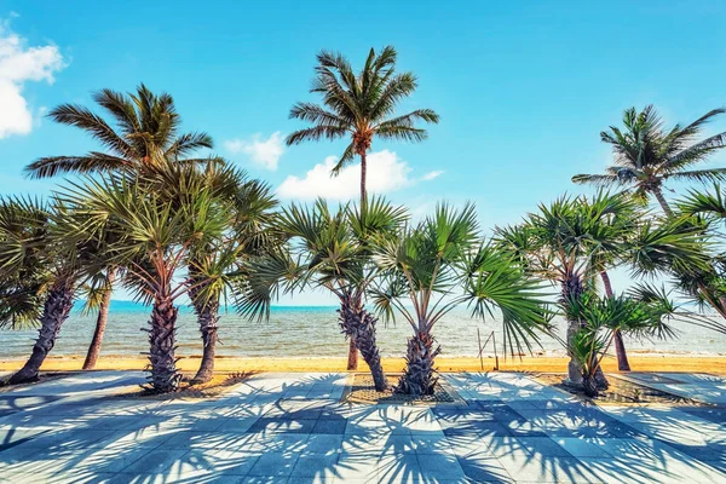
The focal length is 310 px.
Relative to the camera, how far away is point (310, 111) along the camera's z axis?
11445mm

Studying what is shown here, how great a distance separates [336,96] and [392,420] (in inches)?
397

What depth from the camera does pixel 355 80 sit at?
11.0m

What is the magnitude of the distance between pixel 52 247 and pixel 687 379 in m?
14.9

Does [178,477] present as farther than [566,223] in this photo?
No

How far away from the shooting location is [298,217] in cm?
618

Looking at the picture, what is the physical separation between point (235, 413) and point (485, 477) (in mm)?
4101

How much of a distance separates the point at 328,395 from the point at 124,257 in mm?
4832

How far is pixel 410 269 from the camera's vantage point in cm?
587

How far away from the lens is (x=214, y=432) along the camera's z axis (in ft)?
14.9

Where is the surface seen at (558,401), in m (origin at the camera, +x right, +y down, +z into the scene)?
(3.82, 3.11, 6.09)

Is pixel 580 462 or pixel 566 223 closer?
pixel 580 462

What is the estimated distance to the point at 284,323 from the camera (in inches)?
1842

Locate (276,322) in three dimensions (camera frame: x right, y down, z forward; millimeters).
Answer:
(-13774, 12811, 49625)

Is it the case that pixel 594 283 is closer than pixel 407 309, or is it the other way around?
pixel 407 309

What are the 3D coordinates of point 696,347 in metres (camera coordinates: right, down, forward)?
(26.85, 8.53, 25.11)

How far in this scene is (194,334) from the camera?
112ft

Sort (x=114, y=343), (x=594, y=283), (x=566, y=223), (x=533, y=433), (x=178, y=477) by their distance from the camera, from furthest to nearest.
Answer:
(x=114, y=343), (x=594, y=283), (x=566, y=223), (x=533, y=433), (x=178, y=477)

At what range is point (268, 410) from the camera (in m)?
5.48

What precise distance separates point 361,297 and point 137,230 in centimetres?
449

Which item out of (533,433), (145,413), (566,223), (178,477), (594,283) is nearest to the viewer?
(178,477)

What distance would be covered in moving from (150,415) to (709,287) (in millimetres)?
11518

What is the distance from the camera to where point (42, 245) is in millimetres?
6828
